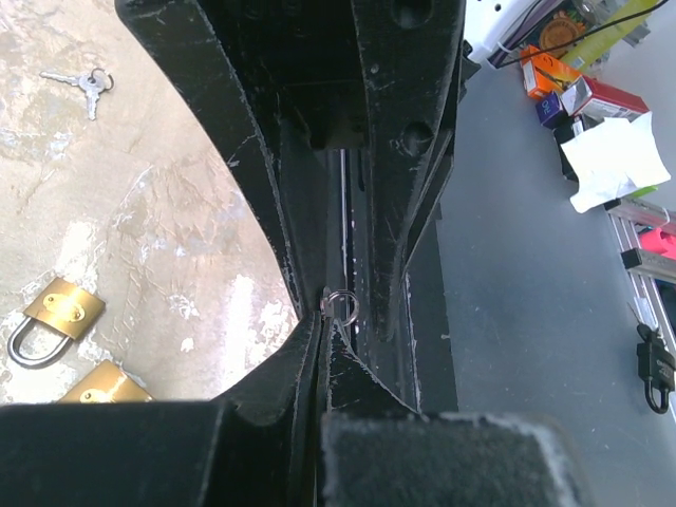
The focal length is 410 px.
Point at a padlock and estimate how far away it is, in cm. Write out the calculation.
Position in the image: (64, 306)
Edge pixels: (30, 304), (70, 341)
Span in pixels = sqrt((70 - 30)^2 + (341 - 304)^2) = 54 px
Physical span: about 3.5 cm
Depth = focal length * physical span / span in pixels = 410 * 3.5 / 54 = 26.6 cm
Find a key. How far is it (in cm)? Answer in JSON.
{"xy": [92, 83], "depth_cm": 35.8}
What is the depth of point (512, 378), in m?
0.46
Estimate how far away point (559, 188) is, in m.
0.67
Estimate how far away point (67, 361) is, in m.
0.28
